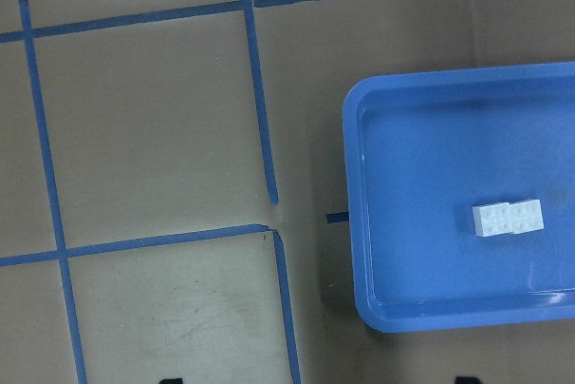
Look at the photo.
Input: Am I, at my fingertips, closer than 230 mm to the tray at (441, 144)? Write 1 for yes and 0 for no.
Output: 0
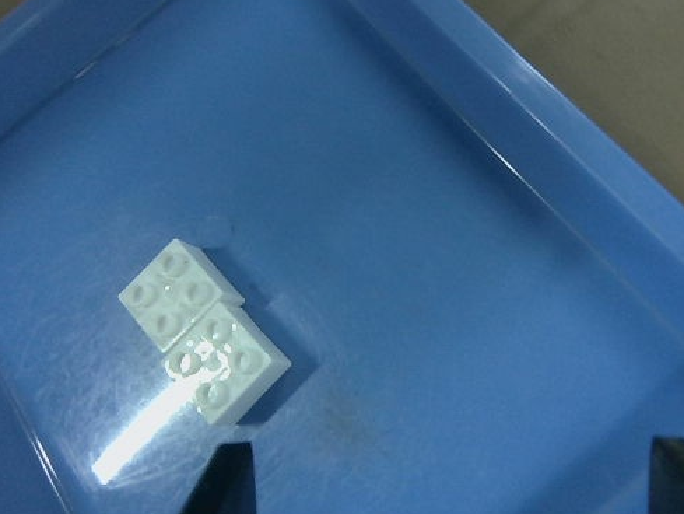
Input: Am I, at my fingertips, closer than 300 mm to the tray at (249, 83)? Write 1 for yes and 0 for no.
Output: 1
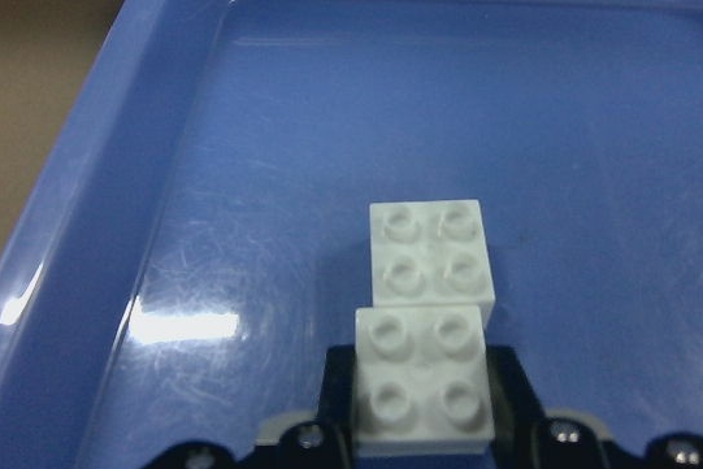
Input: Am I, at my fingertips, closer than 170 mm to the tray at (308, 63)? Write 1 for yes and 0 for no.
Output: 1
